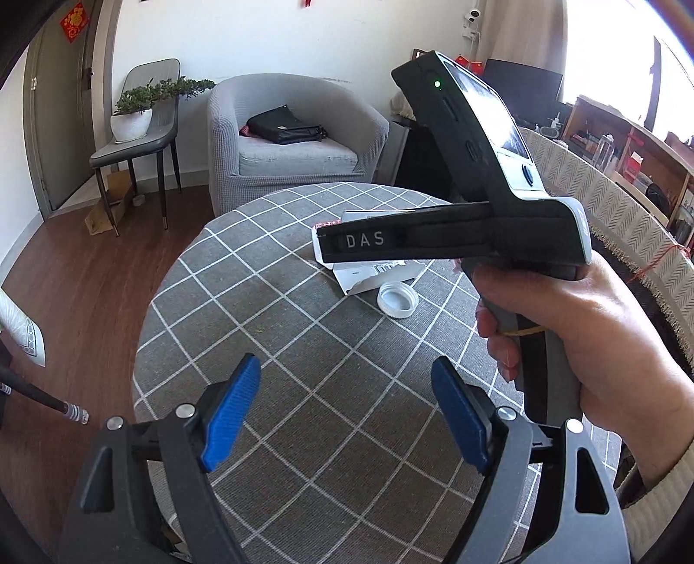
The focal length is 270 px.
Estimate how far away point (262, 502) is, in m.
0.093
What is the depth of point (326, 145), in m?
1.015
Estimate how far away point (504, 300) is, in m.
0.097
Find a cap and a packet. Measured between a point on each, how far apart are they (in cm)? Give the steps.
Cap: at (397, 300), depth: about 20.7 cm
Packet: at (373, 273), depth: about 22.3 cm
Gap across the image: about 2.8 cm
Depth gap = 22.3 - 20.7 = 1.6 cm
Straight-line distance = sqrt(gap across the image^2 + depth gap^2) = sqrt(2.8^2 + 1.6^2) = 3.2 cm
